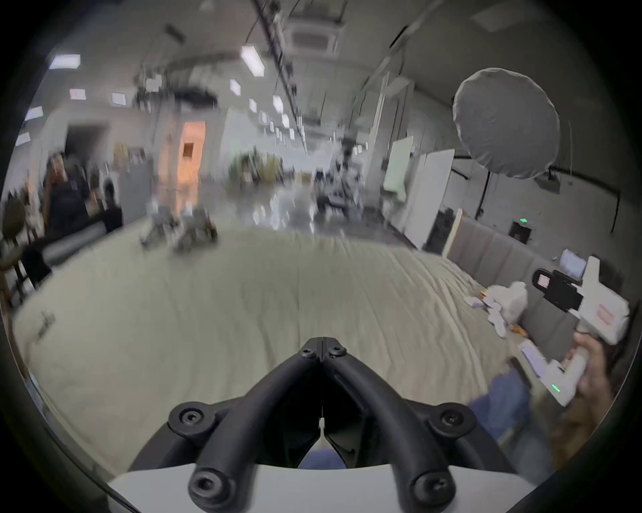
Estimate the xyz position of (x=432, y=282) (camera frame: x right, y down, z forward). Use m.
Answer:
(0.519, 0.118, 0.788)

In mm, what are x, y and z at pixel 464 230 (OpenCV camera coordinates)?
(985, -183, 1053)

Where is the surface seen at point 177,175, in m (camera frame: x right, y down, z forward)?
(-5.197, -2.939, 5.155)

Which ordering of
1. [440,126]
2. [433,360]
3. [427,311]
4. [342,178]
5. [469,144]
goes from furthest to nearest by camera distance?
[440,126]
[342,178]
[469,144]
[427,311]
[433,360]

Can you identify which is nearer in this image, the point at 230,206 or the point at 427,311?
the point at 427,311

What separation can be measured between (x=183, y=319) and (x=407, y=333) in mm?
558

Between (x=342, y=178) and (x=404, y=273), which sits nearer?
(x=404, y=273)

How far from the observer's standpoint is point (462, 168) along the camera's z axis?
6.662m

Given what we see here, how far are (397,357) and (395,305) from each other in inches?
8.66

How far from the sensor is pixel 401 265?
905mm

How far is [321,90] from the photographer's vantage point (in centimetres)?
544.1

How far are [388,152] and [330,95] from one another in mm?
3403

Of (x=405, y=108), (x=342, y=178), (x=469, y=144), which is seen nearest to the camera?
(x=469, y=144)

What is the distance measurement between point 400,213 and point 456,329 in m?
3.791

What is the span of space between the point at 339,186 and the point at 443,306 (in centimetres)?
386.6

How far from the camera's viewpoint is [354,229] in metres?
3.364

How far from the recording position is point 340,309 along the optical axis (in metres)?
0.502

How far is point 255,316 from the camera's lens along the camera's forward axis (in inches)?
16.05

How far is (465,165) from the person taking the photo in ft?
21.216

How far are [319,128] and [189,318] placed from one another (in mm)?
7737

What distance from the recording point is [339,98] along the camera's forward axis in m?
5.555

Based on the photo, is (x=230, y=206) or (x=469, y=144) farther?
(x=230, y=206)

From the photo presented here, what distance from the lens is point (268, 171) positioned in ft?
20.830
